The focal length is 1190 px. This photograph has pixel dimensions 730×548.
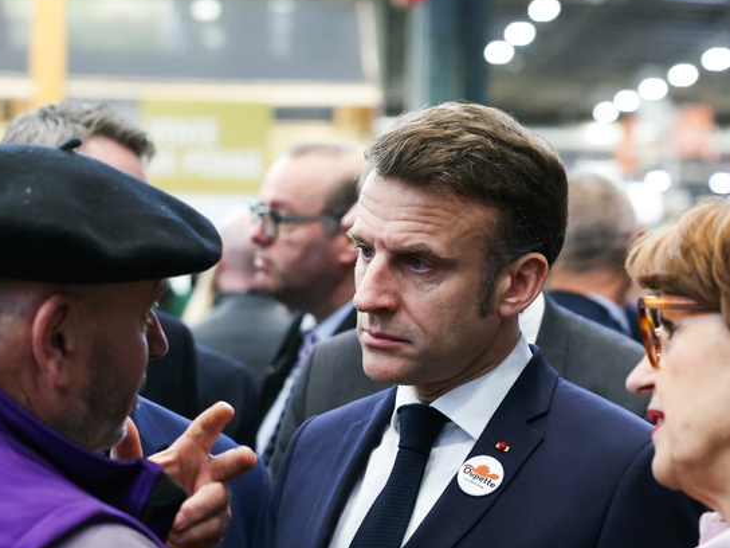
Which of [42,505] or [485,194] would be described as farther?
[485,194]

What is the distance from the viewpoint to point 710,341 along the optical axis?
1.57 metres

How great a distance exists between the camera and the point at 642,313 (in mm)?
1719

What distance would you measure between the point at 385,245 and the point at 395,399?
12.4 inches

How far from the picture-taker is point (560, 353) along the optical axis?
2816 mm

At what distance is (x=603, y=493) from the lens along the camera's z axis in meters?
1.87

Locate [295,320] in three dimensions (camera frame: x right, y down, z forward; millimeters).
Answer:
(-230, 154, 3978)

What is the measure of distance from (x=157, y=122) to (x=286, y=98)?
2.22 m

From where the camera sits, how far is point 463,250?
2016mm

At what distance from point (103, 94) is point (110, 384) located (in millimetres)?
10008

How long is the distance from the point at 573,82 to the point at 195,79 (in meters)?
18.9

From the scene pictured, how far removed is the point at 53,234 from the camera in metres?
1.43

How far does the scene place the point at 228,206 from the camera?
31.4ft

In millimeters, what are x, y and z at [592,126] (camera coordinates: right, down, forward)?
(6092, -3937, 31609)

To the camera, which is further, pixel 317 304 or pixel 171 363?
pixel 317 304

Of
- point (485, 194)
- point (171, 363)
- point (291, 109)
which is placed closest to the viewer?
point (485, 194)

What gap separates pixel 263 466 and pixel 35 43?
3.12 m

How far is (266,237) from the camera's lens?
3879mm

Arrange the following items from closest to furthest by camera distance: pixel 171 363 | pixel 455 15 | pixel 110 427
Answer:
1. pixel 110 427
2. pixel 171 363
3. pixel 455 15

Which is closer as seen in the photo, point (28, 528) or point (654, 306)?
point (28, 528)

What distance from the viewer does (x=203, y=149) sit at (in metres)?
9.31

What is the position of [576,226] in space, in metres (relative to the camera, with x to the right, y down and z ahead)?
(0.74, -0.17, 4.15)

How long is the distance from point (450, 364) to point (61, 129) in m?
1.50
